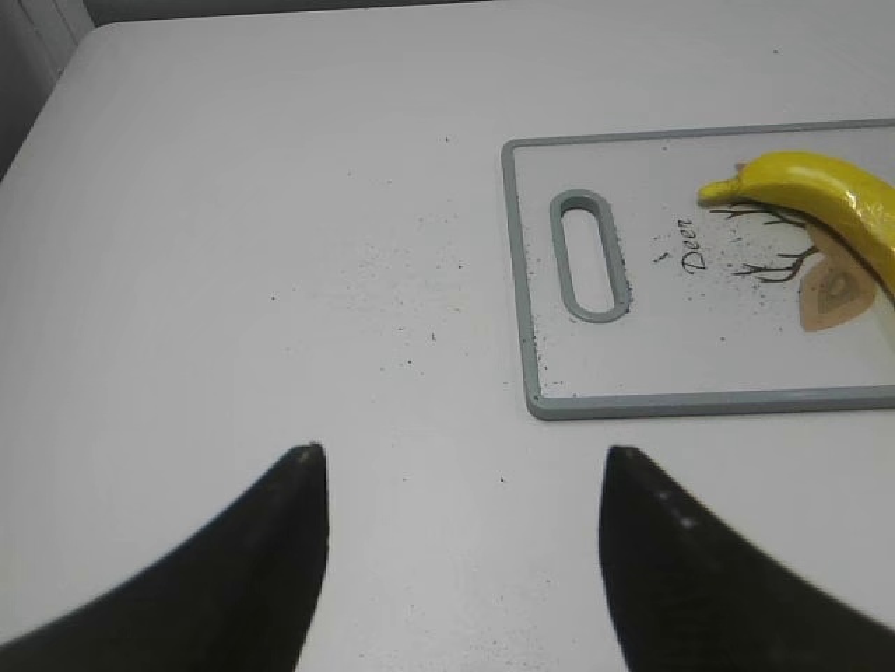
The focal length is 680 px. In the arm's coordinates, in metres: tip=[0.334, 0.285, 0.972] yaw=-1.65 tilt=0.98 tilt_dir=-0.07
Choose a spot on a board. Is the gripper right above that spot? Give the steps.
Board: pixel (603, 406)
Spot straight below the gripper: below the picture
Error right in the picture ≈ 0.076 m
Error up in the picture ≈ 0.131 m
Picture right, in the arm's axes = (cos(yaw), sin(yaw)) = (cos(-1.65), sin(-1.65)) = (-0.079, -0.997)
Picture up, in the arm's axes = (-sin(yaw), cos(yaw)) = (0.997, -0.079)
Move = error right × picture right + error up × picture up = 0.076 × (-0.079, -0.997) + 0.131 × (0.997, -0.079) = (0.125, -0.086) m
Goal = tip + move = (0.334, 0.285) + (0.125, -0.086) = (0.459, 0.199) m
Distance to move = √(0.125² + (-0.086)²) = 0.152 m
Lined up (within 0.02 m)? 0.152 ≥ 0.02, so no
